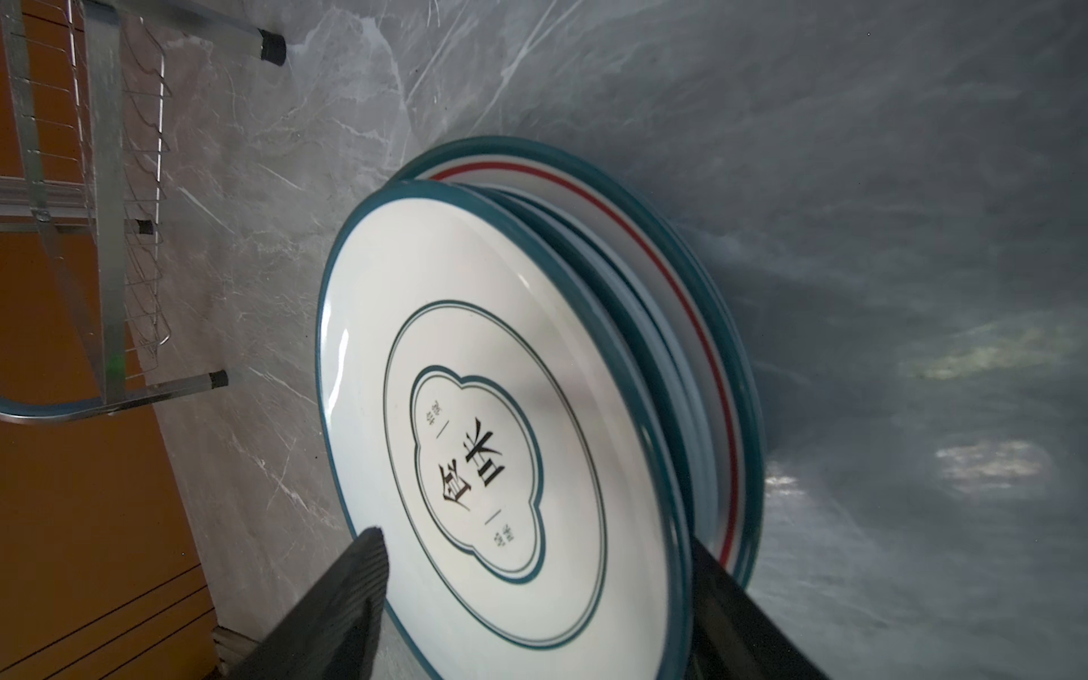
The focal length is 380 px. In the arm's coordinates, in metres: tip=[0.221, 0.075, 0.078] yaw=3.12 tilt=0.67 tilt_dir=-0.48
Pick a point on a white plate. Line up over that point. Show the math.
White plate: pixel (500, 454)
Where the gripper would land: (558, 512)
Offset right in the picture ≈ -0.025 m
Offset up in the picture ≈ 0.006 m
Picture right, in the arm's axes = (cos(yaw), sin(yaw)) = (cos(3.12), sin(3.12)) = (-1.000, 0.022)
Picture up, in the arm's axes = (-sin(yaw), cos(yaw)) = (-0.022, -1.000)
Move = offset right × picture right + offset up × picture up = -0.025 × (-1.000, 0.022) + 0.006 × (-0.022, -1.000) = (0.025, -0.007) m
Goal = tip + move = (0.221, 0.075) + (0.025, -0.007) = (0.246, 0.068) m
Length of the move = √(0.025² + (-0.007)²) = 0.026 m
Lined up already (within 0.02 m)? 0.026 ≥ 0.02, so no
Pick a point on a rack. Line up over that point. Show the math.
Rack: pixel (107, 206)
Where the gripper would land: (558, 512)
Offset right in the picture ≈ -0.297 m
Offset up in the picture ≈ 0.092 m
Picture right, in the arm's axes = (cos(yaw), sin(yaw)) = (cos(3.12), sin(3.12)) = (-1.000, 0.022)
Picture up, in the arm's axes = (-sin(yaw), cos(yaw)) = (-0.022, -1.000)
Move = offset right × picture right + offset up × picture up = -0.297 × (-1.000, 0.022) + 0.092 × (-0.022, -1.000) = (0.295, -0.099) m
Goal = tip + move = (0.221, 0.075) + (0.295, -0.099) = (0.516, -0.024) m
Length of the move = √(0.295² + (-0.099)²) = 0.311 m
Lined up already (within 0.02 m)? 0.311 ≥ 0.02, so no
